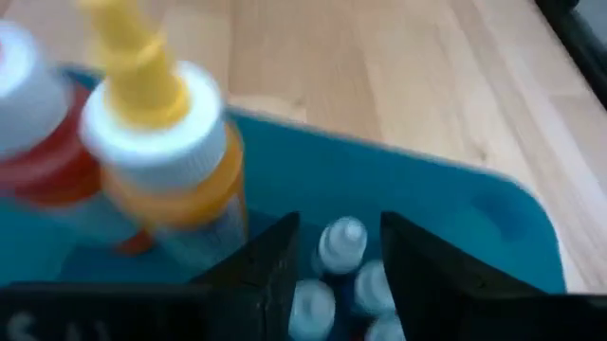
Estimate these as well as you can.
<question>is the spot at x=576, y=90 further away than 100 mm from cam
(yes/no)</question>
<answer>Yes</answer>
<question>Can you tell how far the spot at x=50, y=96 is from the camera? In mm, please.</question>
<answer>66 mm</answer>
<question>Work out how far the spot at x=382, y=93 is from the camera's viewpoint. In mm, please.</question>
<answer>215 mm</answer>
